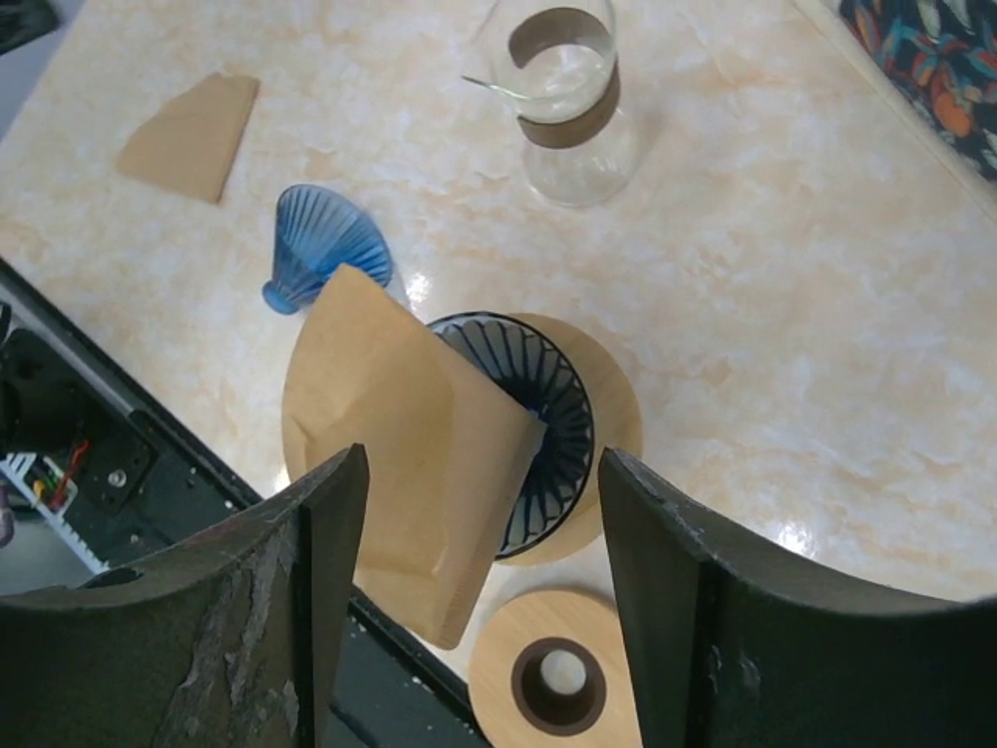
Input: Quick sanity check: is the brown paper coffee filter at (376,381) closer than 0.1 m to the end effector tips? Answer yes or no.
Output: yes
